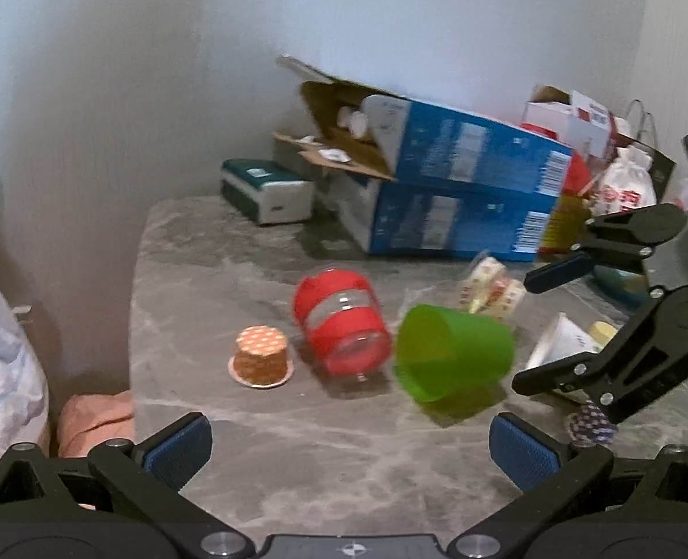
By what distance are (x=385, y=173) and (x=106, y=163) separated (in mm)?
417

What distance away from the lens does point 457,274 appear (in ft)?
1.763

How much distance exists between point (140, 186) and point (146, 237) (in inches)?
6.60

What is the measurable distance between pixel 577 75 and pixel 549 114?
198 millimetres

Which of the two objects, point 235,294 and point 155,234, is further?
point 155,234

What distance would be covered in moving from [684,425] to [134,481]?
483 mm

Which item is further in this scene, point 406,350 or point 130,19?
point 130,19

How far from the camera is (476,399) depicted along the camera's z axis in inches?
12.81

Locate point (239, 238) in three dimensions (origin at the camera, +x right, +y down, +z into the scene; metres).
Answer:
(-0.129, -0.052, 0.523)

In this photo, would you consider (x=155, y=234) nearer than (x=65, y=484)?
No

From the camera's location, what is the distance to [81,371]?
0.698 metres

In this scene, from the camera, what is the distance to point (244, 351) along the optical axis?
29.2 cm

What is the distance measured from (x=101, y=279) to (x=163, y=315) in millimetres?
385

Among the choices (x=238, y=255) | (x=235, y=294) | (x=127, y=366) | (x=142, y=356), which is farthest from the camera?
(x=127, y=366)

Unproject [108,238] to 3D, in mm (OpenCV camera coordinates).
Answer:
(-378, -74, 622)

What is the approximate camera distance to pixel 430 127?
1.530 feet

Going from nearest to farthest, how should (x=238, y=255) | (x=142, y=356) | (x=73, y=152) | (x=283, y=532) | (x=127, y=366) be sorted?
(x=283, y=532), (x=142, y=356), (x=238, y=255), (x=73, y=152), (x=127, y=366)

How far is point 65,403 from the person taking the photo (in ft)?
2.070

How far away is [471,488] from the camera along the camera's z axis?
24.4 centimetres

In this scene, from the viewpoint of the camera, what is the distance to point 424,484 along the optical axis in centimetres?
24.3

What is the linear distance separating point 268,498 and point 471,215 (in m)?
0.451

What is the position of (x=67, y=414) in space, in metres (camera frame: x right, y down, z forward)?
(-0.478, 0.221, 0.604)

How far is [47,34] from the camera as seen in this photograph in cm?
43.3
